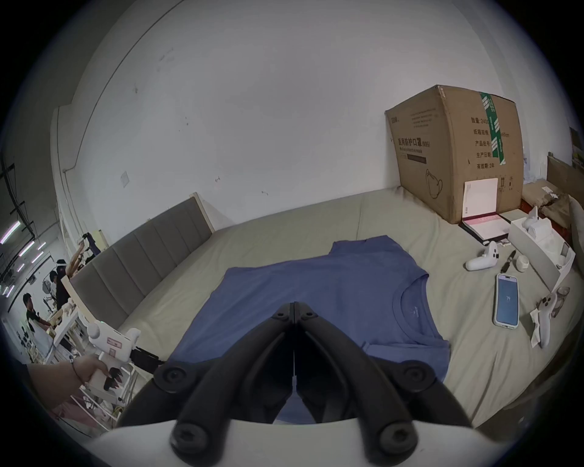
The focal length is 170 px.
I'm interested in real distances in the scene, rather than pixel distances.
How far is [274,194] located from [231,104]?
72.6cm

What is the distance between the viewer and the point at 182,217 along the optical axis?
1.107 meters

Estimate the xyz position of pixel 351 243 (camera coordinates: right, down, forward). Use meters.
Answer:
(0.209, 0.033, 0.583)

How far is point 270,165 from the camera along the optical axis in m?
1.096

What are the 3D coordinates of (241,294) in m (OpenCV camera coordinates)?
(-0.165, 0.197, 0.522)

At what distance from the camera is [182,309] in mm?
528

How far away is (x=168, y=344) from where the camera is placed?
0.378m

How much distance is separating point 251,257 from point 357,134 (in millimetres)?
933

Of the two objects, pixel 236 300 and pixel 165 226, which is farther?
pixel 165 226

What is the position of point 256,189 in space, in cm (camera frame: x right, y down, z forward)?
(-25.3, -31.6, 119.5)

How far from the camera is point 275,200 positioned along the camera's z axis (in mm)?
1210

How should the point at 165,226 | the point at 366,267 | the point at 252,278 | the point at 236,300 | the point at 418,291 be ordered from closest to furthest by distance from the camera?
the point at 418,291, the point at 366,267, the point at 236,300, the point at 252,278, the point at 165,226

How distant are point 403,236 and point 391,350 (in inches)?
15.65

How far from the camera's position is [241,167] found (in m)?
1.138

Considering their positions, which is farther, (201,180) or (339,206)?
(201,180)

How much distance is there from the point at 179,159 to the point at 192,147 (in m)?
0.175

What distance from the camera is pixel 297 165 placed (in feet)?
3.492

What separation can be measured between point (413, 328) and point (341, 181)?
3.184ft

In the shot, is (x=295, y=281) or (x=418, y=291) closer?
(x=418, y=291)

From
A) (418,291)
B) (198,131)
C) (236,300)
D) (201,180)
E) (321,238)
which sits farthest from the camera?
(201,180)

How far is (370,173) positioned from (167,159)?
1.656 meters

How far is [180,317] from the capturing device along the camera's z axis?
48.6 cm

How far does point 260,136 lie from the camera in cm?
101.4
